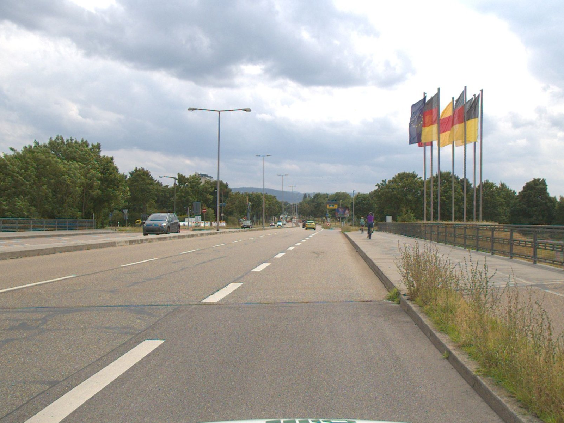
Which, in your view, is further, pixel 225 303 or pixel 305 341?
pixel 225 303

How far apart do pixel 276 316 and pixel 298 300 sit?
1.81 m

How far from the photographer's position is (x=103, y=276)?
43.6ft

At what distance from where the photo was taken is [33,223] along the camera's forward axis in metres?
51.9

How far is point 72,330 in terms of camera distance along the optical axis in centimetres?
739

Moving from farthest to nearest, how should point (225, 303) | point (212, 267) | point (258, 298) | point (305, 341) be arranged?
point (212, 267) > point (258, 298) > point (225, 303) > point (305, 341)

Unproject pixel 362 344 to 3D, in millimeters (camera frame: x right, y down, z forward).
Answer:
(979, 1540, 6898)

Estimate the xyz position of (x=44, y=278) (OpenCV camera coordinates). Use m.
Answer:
(-5.17, 1.40, 12.41)

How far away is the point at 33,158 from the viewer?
54113 mm

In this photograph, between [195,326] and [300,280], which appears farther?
[300,280]

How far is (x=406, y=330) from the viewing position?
7.85 meters

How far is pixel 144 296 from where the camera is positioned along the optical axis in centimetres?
1020

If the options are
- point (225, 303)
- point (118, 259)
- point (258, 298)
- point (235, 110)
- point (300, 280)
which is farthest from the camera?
point (235, 110)

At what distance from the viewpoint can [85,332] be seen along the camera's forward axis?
711cm

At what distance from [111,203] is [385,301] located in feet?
191

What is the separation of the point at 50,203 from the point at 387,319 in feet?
169

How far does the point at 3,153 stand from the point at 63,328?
2224 inches

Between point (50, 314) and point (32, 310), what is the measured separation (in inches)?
17.4

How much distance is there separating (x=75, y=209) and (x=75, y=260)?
44.1 m

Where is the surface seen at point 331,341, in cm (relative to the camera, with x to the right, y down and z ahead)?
(62, 154, 709)

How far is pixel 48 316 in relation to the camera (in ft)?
26.6

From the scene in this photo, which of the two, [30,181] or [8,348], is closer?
[8,348]

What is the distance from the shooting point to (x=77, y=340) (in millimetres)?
6717
